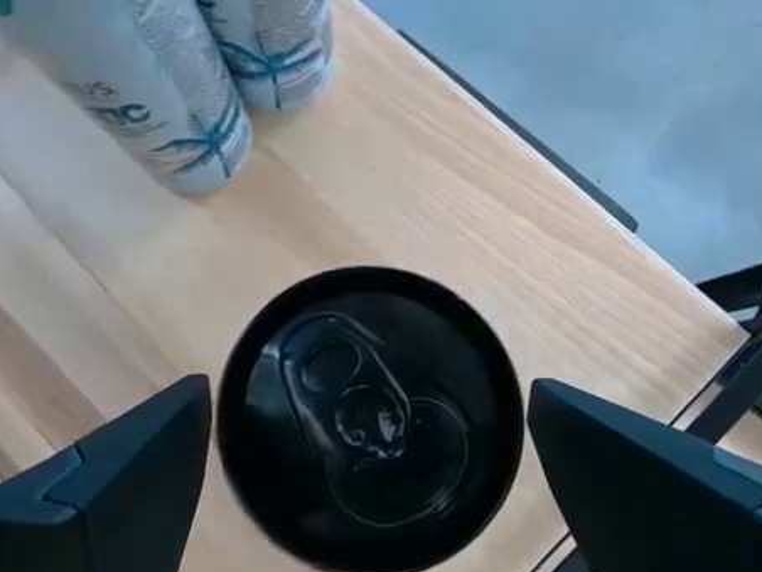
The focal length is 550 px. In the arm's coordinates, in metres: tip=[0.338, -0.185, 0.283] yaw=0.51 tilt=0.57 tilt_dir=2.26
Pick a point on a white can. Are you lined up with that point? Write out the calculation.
White can: at (128, 53)
Where the gripper would land: (385, 396)
Error right in the image ~ -0.075 m
Error up in the image ~ 0.102 m
Image right, in the arm's axes = (cos(yaw), sin(yaw)) = (cos(0.51), sin(0.51)) = (0.873, 0.488)
Image up, in the arm's axes = (-sin(yaw), cos(yaw)) = (-0.488, 0.873)
Move = error right * image right + error up * image up = -0.075 * (0.873, 0.488) + 0.102 * (-0.488, 0.873) = (-0.115, 0.052) m
Target = tip + move = (0.338, -0.185) + (-0.115, 0.052) = (0.223, -0.133) m
Length of the move = sqrt((-0.115)**2 + 0.052**2) = 0.126 m
Lined up (within 0.02 m)? 0.126 >= 0.02, so no
